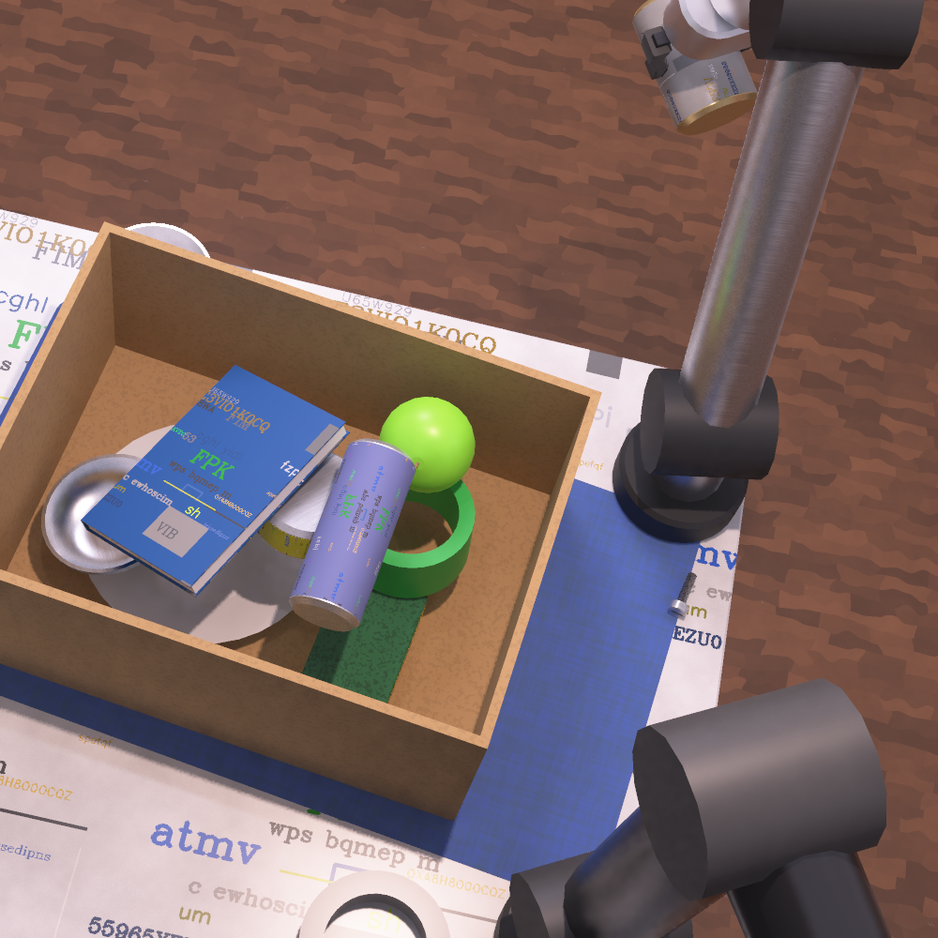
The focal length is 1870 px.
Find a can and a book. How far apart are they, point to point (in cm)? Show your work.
Can: at (353, 535), depth ≈ 132.1 cm
Book: at (215, 478), depth ≈ 137.8 cm
Offset in the image plane ≈ 11.3 cm
Depth offset = 137.8 - 132.1 = 5.7 cm
Total distance = √(offset in the image plane² + depth offset²) = √(11.3² + 5.7²) = 12.7 cm
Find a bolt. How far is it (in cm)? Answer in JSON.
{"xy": [680, 604], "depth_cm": 151.3}
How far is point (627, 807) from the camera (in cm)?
144.4
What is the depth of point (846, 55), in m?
1.207
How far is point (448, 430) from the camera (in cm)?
139.4
